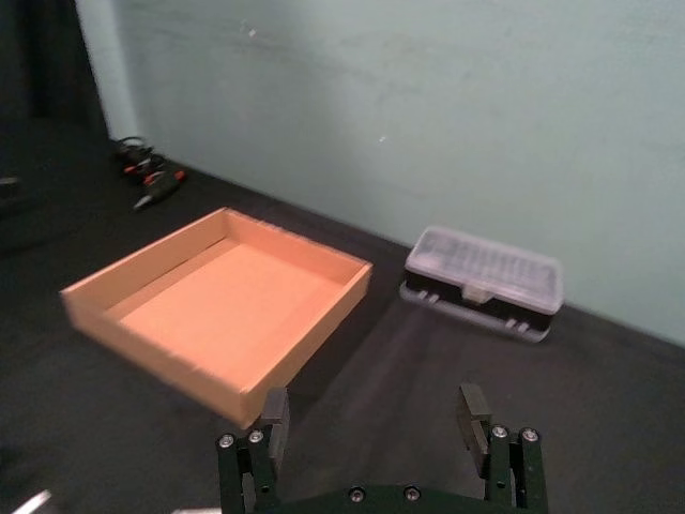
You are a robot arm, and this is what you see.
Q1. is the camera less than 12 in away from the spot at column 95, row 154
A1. no

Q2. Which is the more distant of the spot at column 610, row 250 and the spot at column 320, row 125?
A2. the spot at column 320, row 125

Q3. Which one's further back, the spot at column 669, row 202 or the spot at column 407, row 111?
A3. the spot at column 407, row 111

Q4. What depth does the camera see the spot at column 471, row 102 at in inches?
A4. ~27.4 in

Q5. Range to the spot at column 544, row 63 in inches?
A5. ~24.4 in

